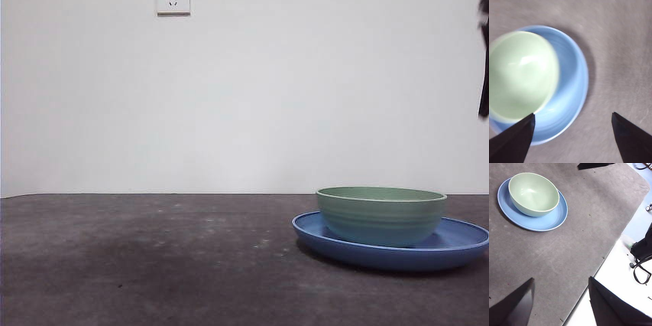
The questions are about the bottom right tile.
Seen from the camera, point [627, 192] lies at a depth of 718 millimeters.
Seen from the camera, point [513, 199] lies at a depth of 379 millimeters.
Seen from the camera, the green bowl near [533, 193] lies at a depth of 469 millimeters.
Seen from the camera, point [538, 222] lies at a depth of 435 millimeters.
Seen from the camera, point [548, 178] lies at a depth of 547 millimeters.
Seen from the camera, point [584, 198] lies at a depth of 576 millimeters.
